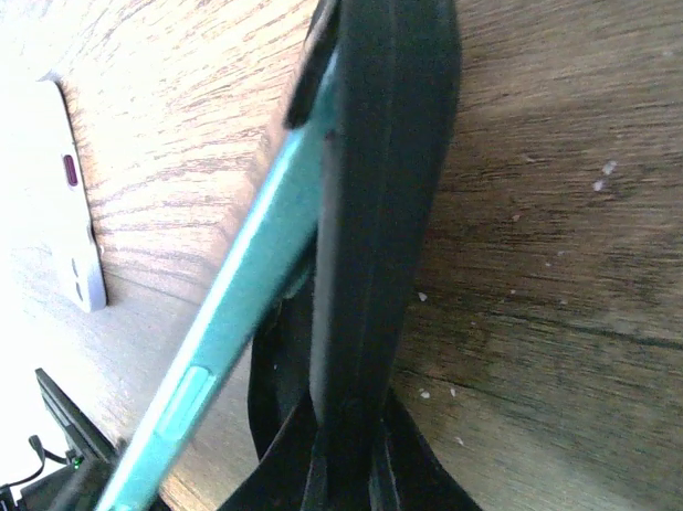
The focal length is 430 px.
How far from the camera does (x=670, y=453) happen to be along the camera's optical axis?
2.96 inches

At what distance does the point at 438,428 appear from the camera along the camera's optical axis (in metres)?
0.11

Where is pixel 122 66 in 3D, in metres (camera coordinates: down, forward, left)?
(-0.086, 0.194, 0.100)

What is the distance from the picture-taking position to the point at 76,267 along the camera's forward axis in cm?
29.1

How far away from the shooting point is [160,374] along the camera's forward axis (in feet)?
0.84

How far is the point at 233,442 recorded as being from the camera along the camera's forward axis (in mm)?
206

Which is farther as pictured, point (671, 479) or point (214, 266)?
point (214, 266)

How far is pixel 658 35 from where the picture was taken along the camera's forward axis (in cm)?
6.3

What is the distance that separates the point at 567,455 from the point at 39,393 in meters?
0.81

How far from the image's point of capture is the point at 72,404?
513 millimetres

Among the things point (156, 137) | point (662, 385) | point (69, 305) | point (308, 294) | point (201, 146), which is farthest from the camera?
point (69, 305)

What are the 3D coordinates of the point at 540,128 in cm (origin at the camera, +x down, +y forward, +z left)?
(-2.3, 7.7, -3.6)

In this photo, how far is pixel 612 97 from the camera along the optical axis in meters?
0.07

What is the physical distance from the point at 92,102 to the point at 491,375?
0.24m

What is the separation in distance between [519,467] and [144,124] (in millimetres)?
193

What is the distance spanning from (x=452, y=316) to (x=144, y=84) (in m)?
0.16

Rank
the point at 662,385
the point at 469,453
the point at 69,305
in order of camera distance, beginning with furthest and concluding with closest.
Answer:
1. the point at 69,305
2. the point at 469,453
3. the point at 662,385

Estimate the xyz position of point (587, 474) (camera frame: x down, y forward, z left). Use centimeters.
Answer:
(4.4, 8.7, -5.0)

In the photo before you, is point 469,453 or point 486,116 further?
point 469,453

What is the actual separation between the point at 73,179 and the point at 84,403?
0.29 metres

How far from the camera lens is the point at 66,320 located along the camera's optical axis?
0.42 metres

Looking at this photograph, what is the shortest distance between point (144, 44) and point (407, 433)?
7.14 inches

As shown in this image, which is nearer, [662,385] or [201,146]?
[662,385]
